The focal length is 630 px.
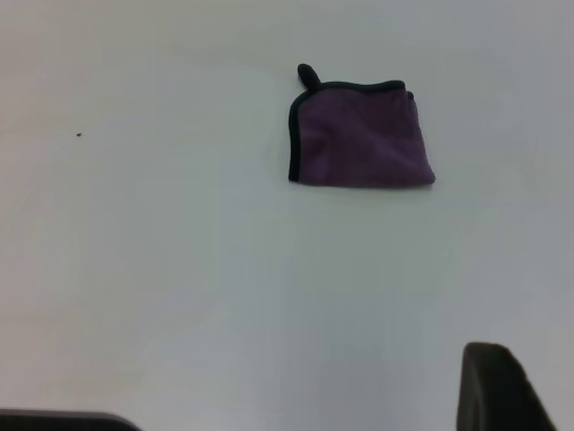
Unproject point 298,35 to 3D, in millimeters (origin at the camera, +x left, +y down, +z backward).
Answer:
(-12, -184, -650)

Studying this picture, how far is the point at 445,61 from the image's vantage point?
2.098 feet

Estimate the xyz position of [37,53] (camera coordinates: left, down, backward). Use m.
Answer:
(0.241, -0.156, -0.623)

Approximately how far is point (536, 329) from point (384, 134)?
0.211 m

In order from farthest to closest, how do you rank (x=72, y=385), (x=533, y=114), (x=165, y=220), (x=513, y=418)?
(x=533, y=114)
(x=165, y=220)
(x=72, y=385)
(x=513, y=418)

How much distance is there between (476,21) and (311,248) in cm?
32.2

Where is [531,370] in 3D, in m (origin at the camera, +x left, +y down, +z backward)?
(-0.188, 0.119, -0.489)

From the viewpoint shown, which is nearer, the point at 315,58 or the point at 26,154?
the point at 26,154

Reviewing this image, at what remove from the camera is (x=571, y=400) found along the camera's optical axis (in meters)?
0.479

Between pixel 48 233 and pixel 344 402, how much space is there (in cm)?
27.6

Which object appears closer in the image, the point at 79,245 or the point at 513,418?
the point at 513,418

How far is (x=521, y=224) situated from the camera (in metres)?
0.552

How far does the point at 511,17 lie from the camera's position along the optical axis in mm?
673

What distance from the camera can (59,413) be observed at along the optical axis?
464 millimetres

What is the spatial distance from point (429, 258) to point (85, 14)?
1.377 ft

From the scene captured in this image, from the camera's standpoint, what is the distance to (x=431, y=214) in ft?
1.813

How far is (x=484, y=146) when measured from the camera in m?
0.590

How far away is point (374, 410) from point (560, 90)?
1.216 ft

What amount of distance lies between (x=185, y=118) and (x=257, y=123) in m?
0.067

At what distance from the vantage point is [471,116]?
60.7 cm

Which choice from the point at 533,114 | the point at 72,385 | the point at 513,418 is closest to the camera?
the point at 513,418

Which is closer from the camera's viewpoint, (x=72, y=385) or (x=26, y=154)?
(x=72, y=385)

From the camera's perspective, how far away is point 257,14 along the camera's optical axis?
2.170 feet
